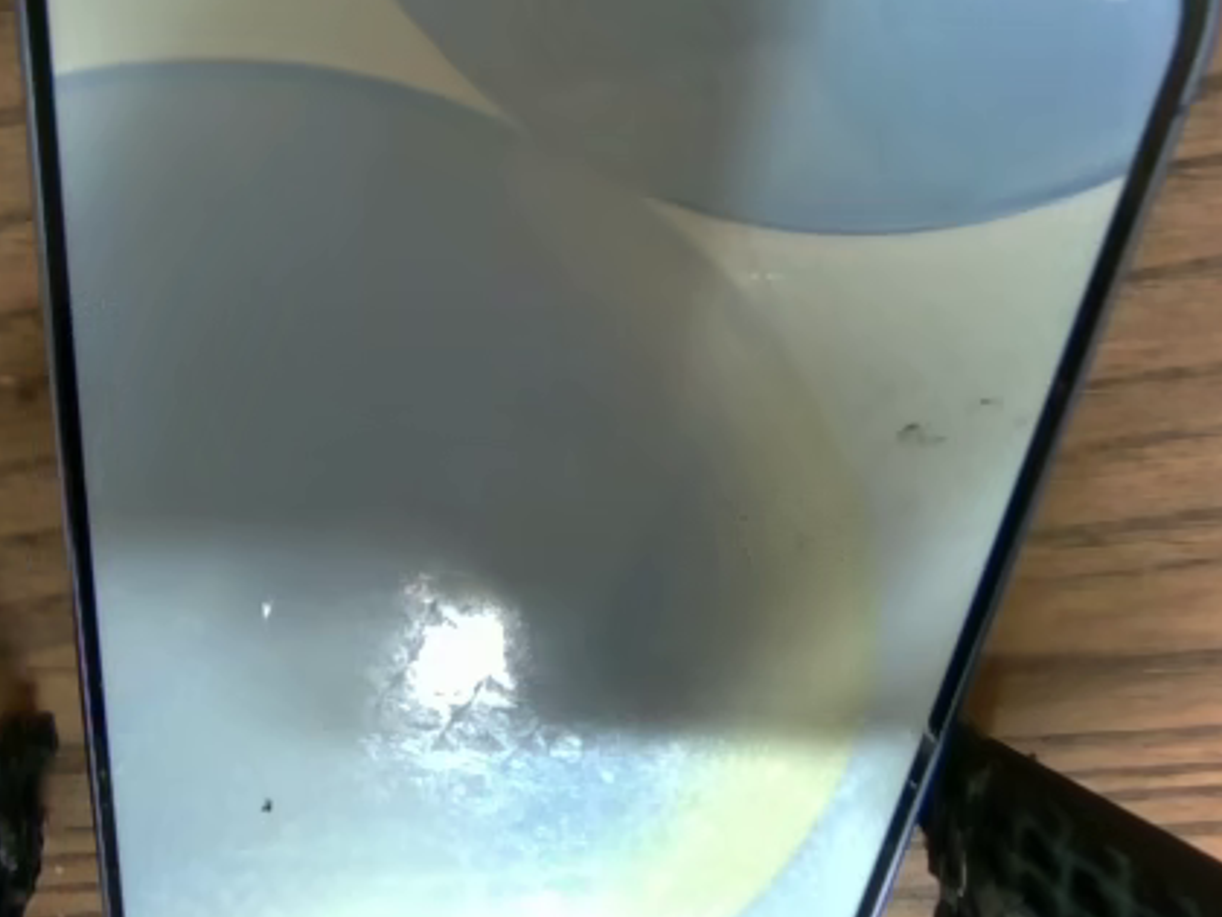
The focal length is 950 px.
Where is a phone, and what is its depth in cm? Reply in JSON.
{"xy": [592, 225], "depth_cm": 7.2}
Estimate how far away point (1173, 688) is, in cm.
9.1
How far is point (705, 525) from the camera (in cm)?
8.2
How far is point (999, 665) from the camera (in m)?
0.090
